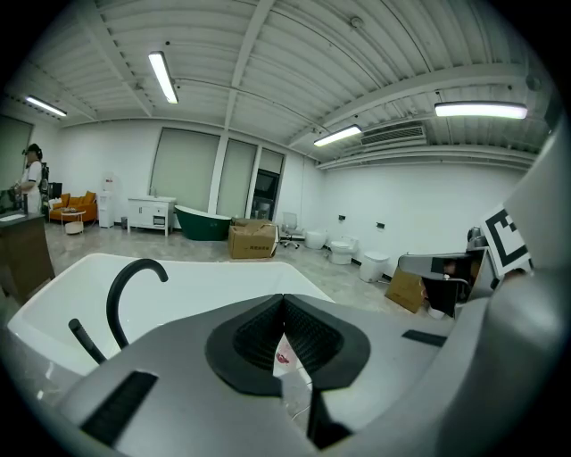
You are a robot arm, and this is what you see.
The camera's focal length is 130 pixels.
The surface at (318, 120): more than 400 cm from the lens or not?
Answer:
No.
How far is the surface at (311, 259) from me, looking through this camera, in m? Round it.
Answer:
2.93 m.
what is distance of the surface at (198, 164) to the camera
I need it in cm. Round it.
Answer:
284 cm.
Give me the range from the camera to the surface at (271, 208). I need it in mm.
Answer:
4040 mm.
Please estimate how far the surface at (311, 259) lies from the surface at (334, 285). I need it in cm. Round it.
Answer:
103 cm.
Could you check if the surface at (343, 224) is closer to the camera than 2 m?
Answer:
No.
